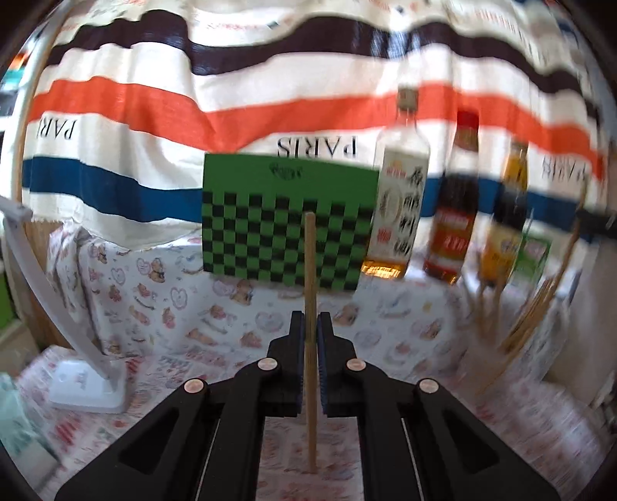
Q1. Tell me the distance from the viewpoint to point (268, 429). Give it in inches.
A1. 8.2 in

Q2. Say which is more distant from the camera: point (262, 207) or point (444, 251).
A2. point (444, 251)

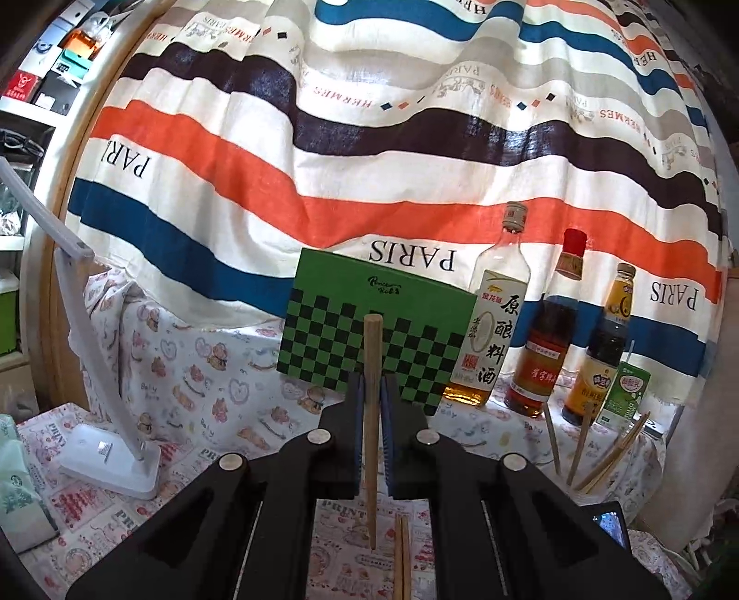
Q3. Tell me the distance from the viewpoint to point (475, 385). Give it in inches.
A3. 12.5 in

Q4. Say which is more distant from the camera: point (369, 239) or point (252, 194).
A4. point (369, 239)

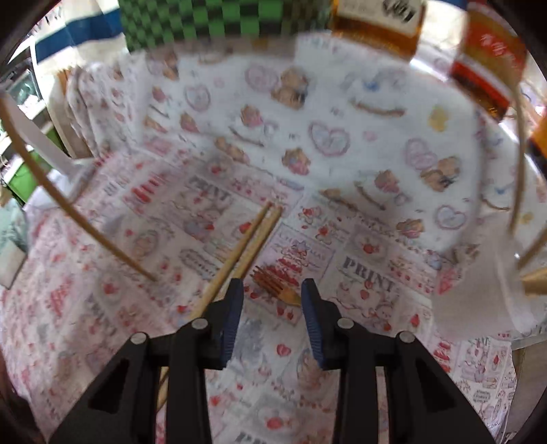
Q5. Tell me the distance from the viewpoint to point (191, 246). Give it in inches.
A5. 6.6 in

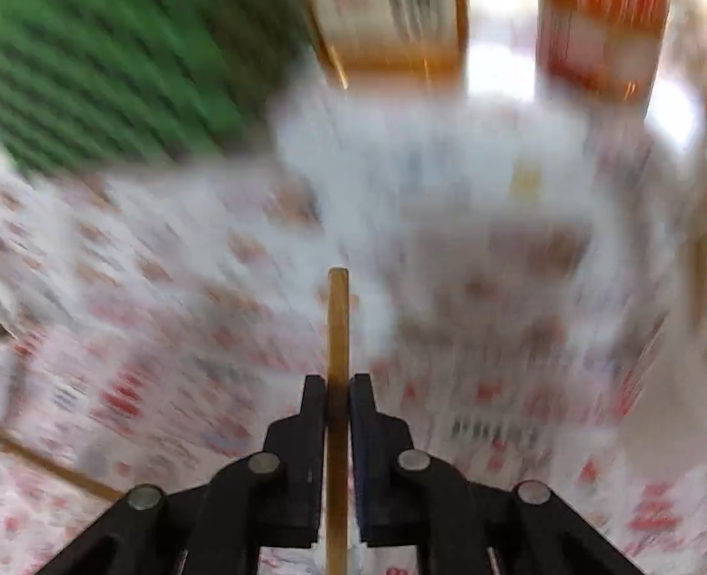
Q6. Tell me the distance from the viewpoint to point (405, 540). Give it in inches.
A6. 2.7 in

